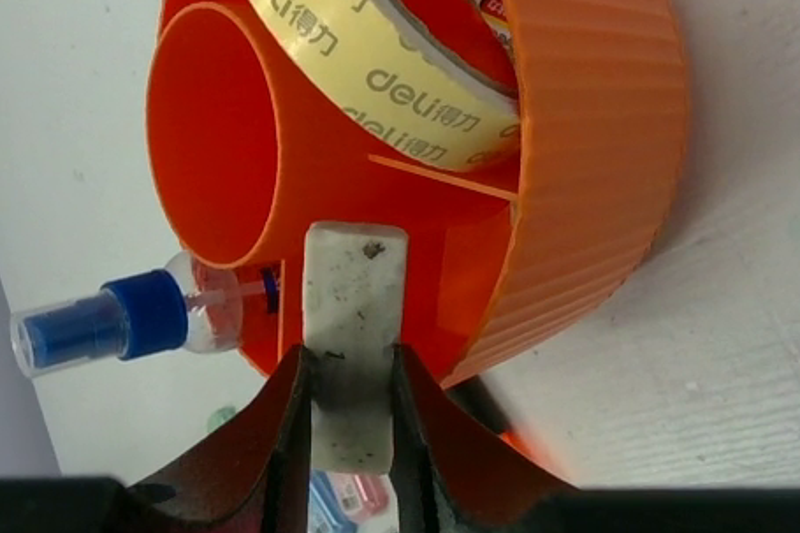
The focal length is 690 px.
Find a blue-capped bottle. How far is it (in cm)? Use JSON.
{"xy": [190, 305], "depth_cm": 18.7}
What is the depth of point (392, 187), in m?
0.166
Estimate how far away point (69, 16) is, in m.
0.507
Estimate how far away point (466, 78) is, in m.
0.117
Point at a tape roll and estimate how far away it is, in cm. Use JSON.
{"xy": [350, 36], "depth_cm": 11.0}
